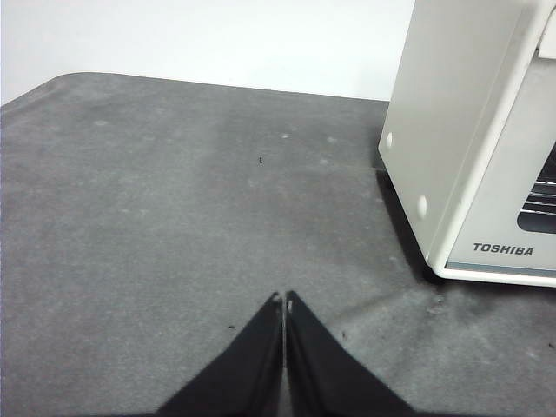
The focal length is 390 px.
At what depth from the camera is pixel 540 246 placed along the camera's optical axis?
10.43 inches

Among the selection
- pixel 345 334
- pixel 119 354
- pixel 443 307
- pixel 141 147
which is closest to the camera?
pixel 119 354

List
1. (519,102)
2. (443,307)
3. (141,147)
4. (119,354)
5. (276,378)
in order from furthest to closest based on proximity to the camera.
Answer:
(141,147)
(443,307)
(119,354)
(519,102)
(276,378)

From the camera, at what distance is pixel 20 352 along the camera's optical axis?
228mm

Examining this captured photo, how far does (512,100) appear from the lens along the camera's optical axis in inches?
8.19

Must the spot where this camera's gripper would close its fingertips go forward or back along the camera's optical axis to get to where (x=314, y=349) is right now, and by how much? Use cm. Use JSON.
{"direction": "back", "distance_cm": 3.9}

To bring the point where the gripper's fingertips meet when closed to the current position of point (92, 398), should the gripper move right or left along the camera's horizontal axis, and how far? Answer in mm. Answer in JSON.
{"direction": "left", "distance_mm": 103}

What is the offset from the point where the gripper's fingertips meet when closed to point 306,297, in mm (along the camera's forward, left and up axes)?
(161, -15, -34)

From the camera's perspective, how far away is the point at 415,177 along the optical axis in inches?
12.53

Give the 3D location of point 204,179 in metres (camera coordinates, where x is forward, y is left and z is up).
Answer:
(0.411, 0.083, 0.031)

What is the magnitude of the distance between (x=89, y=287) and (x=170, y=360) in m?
0.086

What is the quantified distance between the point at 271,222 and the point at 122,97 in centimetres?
36.8

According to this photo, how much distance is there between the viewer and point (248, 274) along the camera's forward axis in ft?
0.981

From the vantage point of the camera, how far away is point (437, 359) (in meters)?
0.251

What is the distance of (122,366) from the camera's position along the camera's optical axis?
0.227 m

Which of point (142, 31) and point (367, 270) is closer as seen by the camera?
point (367, 270)

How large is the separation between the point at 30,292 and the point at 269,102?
17.95 inches

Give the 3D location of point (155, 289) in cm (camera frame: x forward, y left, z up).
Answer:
(27.8, 9.0, -5.7)

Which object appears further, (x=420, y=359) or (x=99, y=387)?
(x=420, y=359)

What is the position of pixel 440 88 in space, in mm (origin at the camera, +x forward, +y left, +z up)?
(285, -112, 87)

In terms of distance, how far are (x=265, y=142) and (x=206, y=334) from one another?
304mm

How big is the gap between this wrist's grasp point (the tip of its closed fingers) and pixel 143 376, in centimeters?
14.3

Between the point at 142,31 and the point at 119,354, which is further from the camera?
the point at 142,31

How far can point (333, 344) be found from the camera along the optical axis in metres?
0.087

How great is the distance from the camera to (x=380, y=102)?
679mm

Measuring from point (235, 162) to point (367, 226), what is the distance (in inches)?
6.77

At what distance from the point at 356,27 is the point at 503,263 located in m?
0.477
